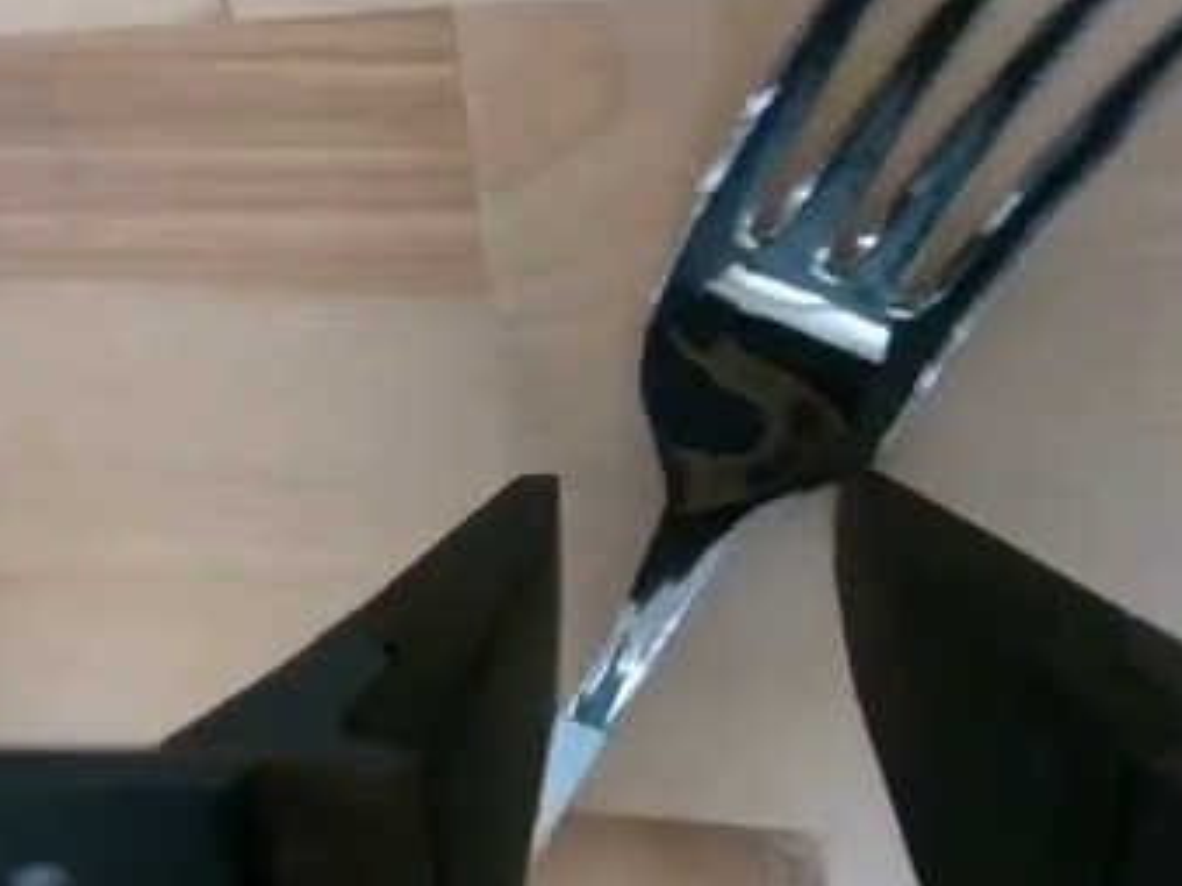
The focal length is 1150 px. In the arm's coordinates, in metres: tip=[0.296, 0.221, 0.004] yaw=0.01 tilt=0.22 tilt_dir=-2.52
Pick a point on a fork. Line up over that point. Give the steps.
Fork: pixel (807, 329)
Going straight down, the gripper lands at: (693, 512)
Error right in the image ≈ 0.009 m
Error up in the image ≈ 0.021 m
Image right, in the arm's axes = (cos(yaw), sin(yaw)) = (cos(0.01), sin(0.01)) = (1.000, 0.010)
Image up, in the arm's axes = (-sin(yaw), cos(yaw)) = (-0.010, 1.000)
Move = error right × image right + error up × image up = 0.009 × (1.000, 0.010) + 0.021 × (-0.010, 1.000) = (0.009, 0.021) m
Goal = tip + move = (0.296, 0.221) + (0.009, 0.021) = (0.305, 0.242) m
Length of the move = √(0.009² + 0.021²) = 0.023 m
Lined up to begin with (within 0.02 m)? 0.023 ≥ 0.02, so no
